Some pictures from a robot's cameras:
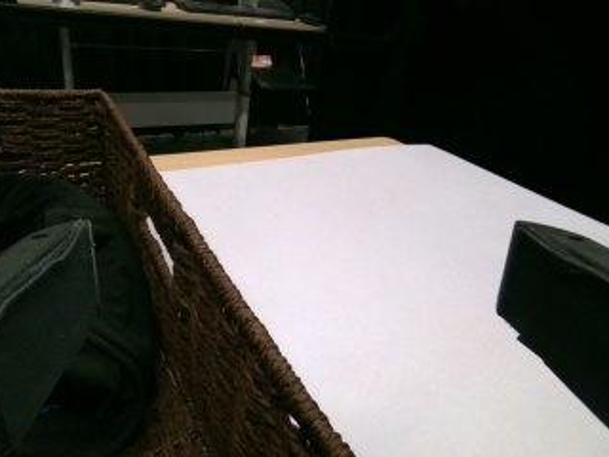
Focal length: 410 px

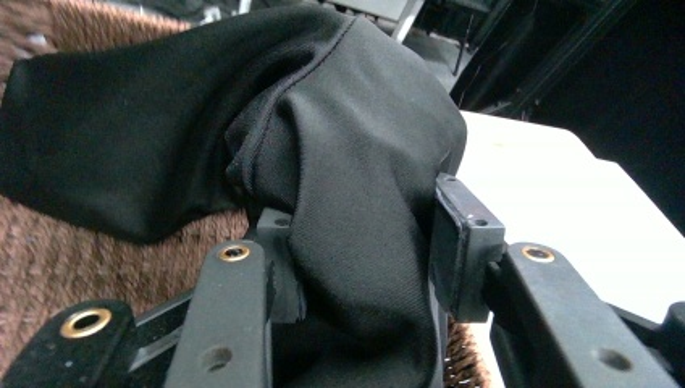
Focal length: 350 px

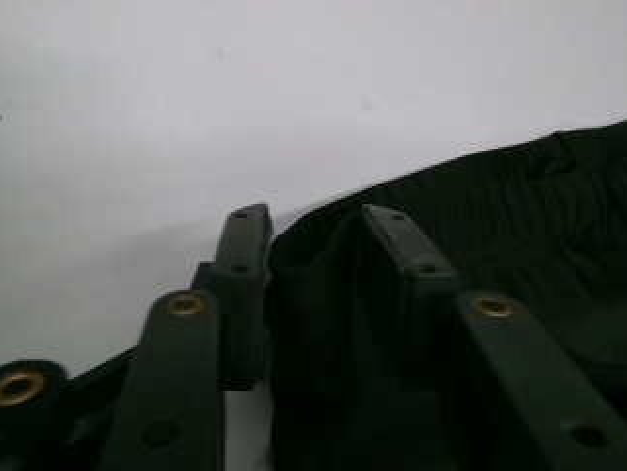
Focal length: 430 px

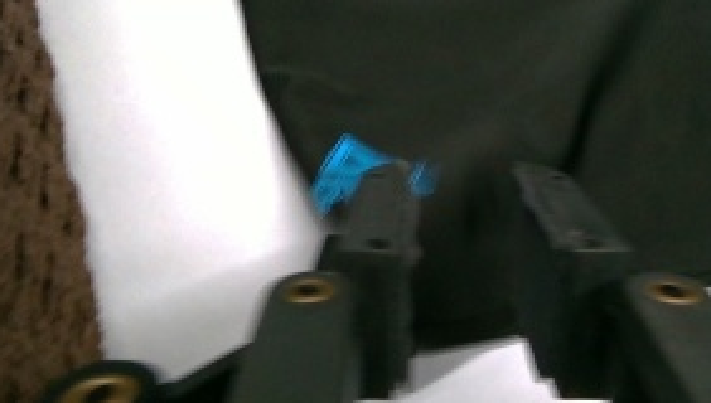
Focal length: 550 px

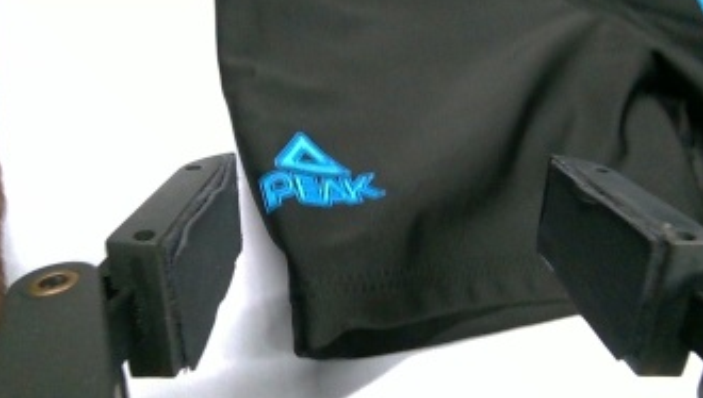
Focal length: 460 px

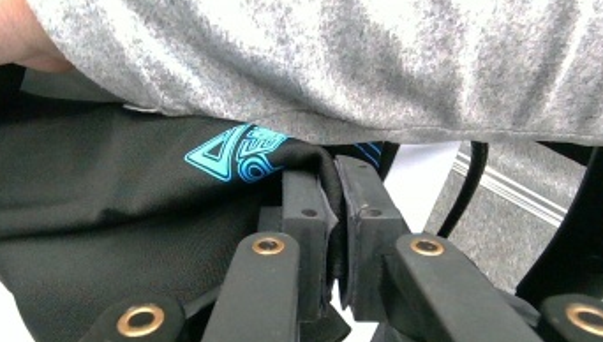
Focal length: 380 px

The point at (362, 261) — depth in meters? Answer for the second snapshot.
0.086
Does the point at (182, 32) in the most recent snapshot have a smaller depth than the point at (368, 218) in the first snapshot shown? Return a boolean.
True
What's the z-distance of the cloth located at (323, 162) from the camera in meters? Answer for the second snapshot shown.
0.090
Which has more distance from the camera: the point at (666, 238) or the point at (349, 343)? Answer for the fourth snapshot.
point at (666, 238)
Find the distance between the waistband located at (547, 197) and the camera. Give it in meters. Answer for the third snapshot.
0.192
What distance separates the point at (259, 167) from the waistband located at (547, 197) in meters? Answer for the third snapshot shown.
0.128
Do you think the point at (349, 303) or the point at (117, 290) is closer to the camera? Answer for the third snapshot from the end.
point at (349, 303)
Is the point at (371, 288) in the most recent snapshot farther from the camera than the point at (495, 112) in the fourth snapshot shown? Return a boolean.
False
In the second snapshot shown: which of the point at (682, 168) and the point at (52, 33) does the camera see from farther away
point at (682, 168)
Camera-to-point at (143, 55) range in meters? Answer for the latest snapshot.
0.130
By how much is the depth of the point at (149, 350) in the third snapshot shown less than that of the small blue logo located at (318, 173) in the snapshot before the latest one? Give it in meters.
0.088
